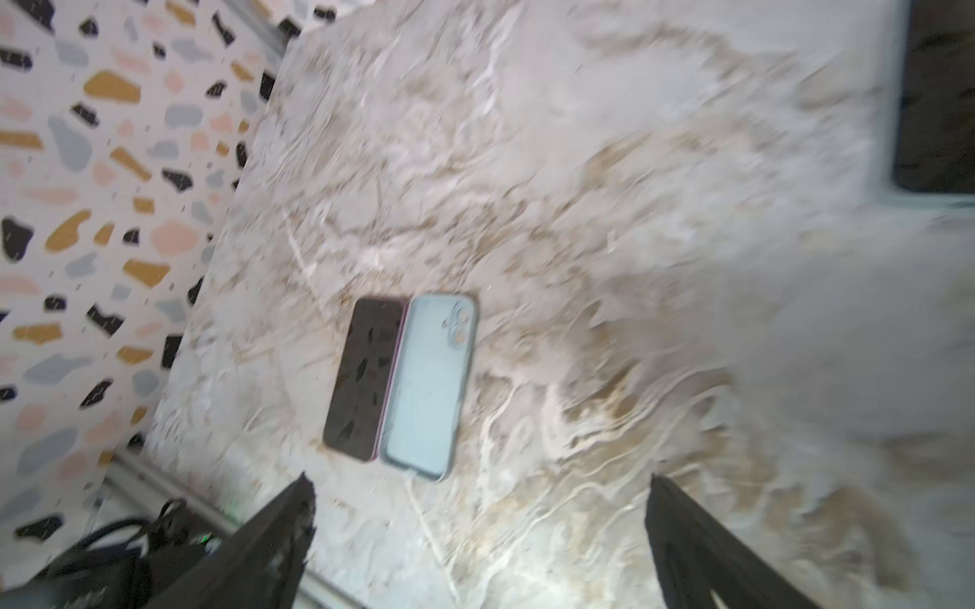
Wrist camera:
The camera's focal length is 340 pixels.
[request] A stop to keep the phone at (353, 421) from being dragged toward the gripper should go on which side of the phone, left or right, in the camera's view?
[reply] right
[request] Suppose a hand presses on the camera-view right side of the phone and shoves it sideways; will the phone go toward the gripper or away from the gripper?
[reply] away from the gripper
